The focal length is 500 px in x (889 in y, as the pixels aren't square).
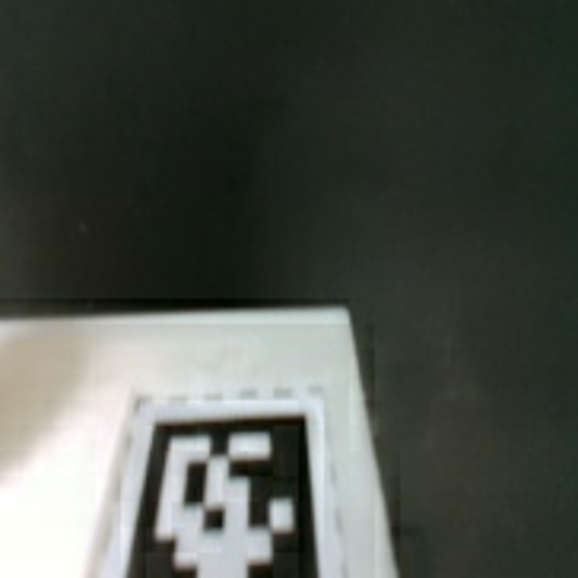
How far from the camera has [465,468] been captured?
15.3cm

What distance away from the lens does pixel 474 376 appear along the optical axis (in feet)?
0.476

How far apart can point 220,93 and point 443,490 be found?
0.094 metres

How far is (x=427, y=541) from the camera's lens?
0.159 meters

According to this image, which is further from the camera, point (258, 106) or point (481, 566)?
point (481, 566)

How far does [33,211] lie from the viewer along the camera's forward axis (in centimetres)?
12.7

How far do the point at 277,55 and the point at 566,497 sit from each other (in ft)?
0.384

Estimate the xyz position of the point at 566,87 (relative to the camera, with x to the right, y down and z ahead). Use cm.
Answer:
(6.9, -2.8, 12.6)

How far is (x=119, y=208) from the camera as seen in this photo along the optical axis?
0.128 meters

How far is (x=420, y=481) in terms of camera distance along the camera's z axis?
0.503 feet

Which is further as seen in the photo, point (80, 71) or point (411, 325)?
point (411, 325)

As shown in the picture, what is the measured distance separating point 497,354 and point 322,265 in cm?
5.3

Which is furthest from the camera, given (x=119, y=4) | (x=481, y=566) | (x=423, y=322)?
(x=481, y=566)

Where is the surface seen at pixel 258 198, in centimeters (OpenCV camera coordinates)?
(-0.8, -1.3, 12.9)

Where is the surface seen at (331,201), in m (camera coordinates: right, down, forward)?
(0.011, -0.013, 0.130)

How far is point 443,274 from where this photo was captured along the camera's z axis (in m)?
0.137

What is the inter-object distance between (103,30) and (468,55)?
87 millimetres

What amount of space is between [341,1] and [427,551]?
99 millimetres

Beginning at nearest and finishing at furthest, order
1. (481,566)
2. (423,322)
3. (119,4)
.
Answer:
(119,4) → (423,322) → (481,566)

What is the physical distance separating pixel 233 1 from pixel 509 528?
12.2 cm

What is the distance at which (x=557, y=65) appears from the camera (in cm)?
12.5

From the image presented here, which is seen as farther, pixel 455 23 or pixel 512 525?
pixel 512 525

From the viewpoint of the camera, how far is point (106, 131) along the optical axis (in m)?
0.123
